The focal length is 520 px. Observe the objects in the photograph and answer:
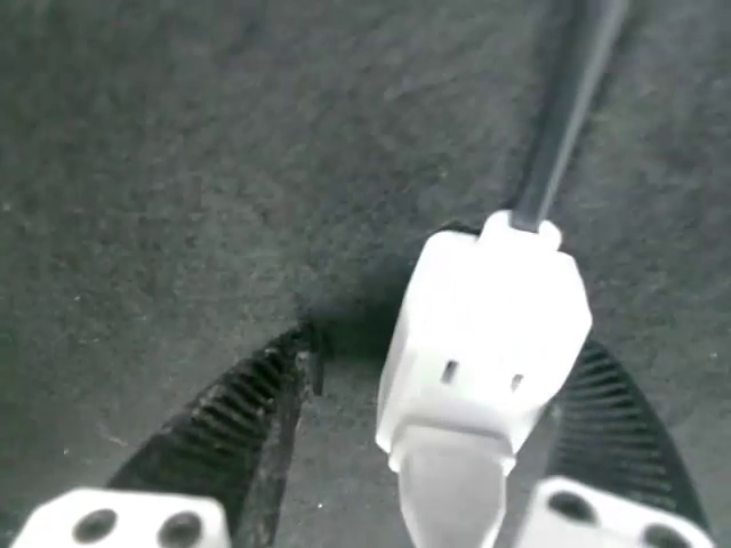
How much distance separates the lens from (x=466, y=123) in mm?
84

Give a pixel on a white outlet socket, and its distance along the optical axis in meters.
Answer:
(484, 325), 0.100 meters

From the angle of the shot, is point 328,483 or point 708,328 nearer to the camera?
point 708,328

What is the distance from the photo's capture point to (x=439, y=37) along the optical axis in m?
0.074

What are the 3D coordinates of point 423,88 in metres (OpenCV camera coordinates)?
(0.010, -0.027, 0.079)

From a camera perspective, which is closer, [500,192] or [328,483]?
[500,192]

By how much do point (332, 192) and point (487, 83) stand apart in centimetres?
3.2

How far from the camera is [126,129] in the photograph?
0.089 m

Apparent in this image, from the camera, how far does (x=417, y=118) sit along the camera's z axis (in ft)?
0.270

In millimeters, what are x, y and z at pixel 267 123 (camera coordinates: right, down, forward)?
(-15, -24, 85)

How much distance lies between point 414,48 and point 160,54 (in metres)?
0.039

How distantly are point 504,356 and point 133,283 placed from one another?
79 mm

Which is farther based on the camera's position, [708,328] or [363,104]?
[708,328]

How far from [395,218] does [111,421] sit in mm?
105

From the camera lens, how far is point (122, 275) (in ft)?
0.364

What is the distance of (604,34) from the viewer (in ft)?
0.240

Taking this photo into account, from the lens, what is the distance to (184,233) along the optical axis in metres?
0.102

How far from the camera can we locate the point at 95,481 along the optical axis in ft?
0.550
